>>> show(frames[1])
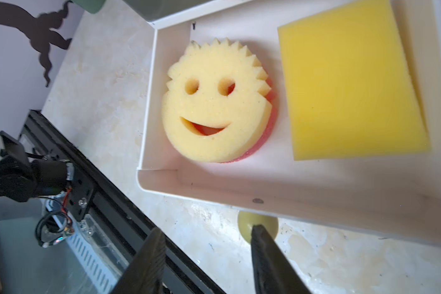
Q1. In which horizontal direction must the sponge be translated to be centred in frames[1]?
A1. left

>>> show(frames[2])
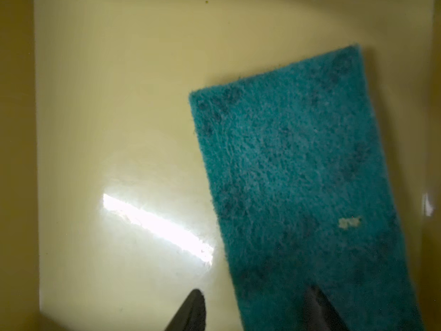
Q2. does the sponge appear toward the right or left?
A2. right

